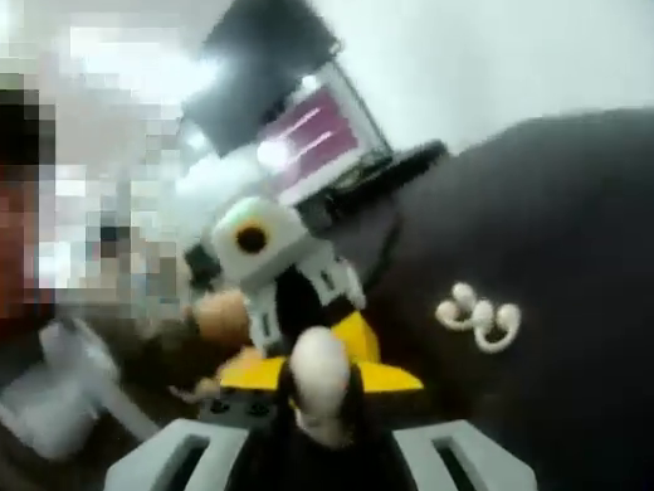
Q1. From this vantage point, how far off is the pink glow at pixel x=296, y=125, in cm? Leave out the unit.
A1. 75.9

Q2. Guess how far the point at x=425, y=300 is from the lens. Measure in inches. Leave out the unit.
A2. 7.3

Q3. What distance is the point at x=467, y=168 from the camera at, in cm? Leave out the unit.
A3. 44.2

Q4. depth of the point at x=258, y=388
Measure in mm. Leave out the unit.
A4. 88

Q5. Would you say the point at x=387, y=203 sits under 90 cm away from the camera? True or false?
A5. True

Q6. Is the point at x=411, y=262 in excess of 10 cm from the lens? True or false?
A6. True

